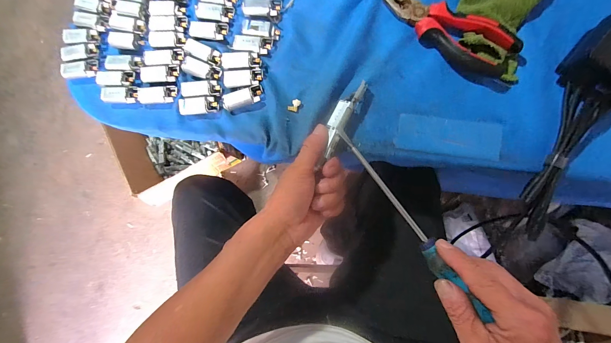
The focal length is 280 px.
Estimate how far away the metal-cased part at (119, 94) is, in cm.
35.0
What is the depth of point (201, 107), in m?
0.34
